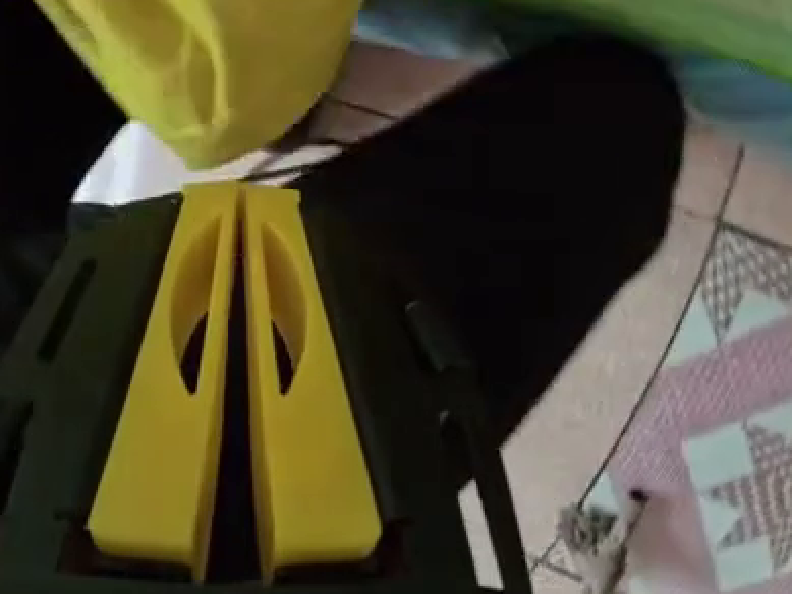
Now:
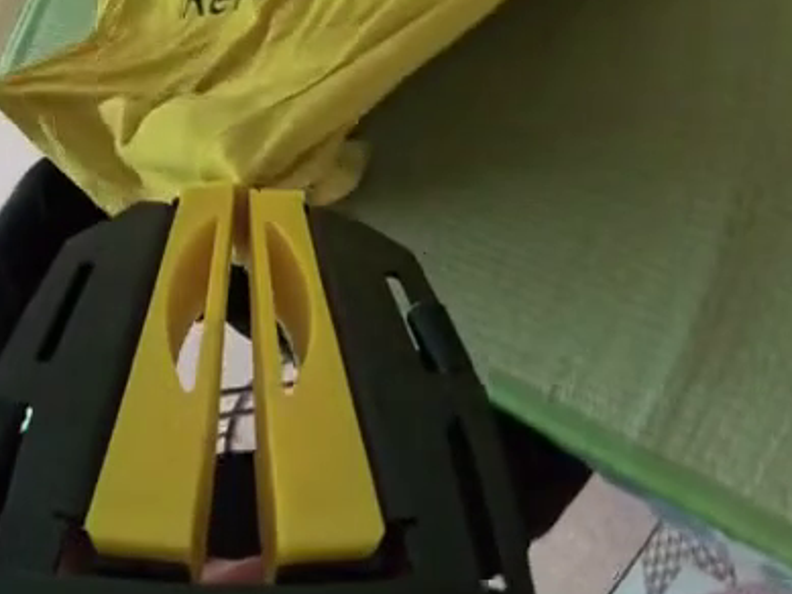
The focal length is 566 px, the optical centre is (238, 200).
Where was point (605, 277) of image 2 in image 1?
out of view
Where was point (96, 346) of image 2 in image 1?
on the gripper
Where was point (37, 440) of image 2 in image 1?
on the gripper
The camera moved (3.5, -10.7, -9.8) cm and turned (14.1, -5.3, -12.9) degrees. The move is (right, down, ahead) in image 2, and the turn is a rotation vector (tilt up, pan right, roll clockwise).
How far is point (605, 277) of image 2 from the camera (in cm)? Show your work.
In image 1: out of view, so can't triangulate
Depth by eye ≈ 27.2 cm
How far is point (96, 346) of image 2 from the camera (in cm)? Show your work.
In image 1: it moves with the camera, so can't triangulate
Depth by eye ≈ 8.1 cm
